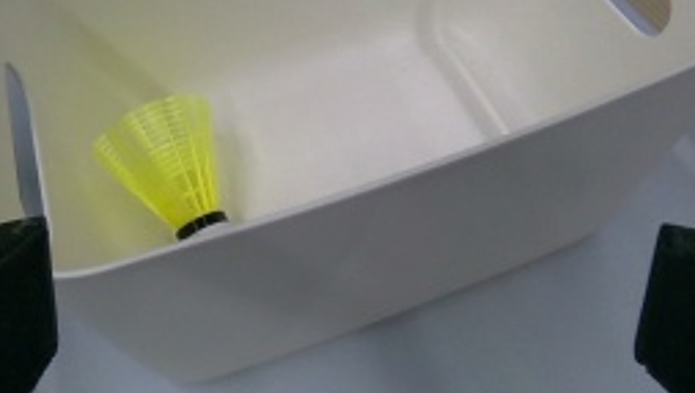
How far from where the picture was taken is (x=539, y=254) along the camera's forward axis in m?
0.29

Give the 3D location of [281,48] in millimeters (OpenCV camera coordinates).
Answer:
(-39, -87, 348)

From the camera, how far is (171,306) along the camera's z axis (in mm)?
173

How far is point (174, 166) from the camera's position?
0.28m

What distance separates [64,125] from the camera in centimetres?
25.9

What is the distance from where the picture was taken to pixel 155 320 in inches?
7.11

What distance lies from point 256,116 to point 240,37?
46 millimetres

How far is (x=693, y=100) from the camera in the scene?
7.84 inches

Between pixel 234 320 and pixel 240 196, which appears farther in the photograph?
pixel 240 196

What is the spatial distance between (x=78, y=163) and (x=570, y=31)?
0.24m

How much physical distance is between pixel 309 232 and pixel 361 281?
2.39 inches

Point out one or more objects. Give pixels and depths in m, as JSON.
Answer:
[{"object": "yellow shuttlecock", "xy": [168, 160], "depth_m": 0.279}]

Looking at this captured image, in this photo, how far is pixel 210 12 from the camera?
311 mm

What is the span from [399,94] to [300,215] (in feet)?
0.71

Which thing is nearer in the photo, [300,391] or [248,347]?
[248,347]

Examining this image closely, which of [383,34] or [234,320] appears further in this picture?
[383,34]

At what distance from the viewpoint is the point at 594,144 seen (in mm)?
192

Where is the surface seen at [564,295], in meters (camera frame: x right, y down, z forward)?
(0.102, 0.047, 0.297)
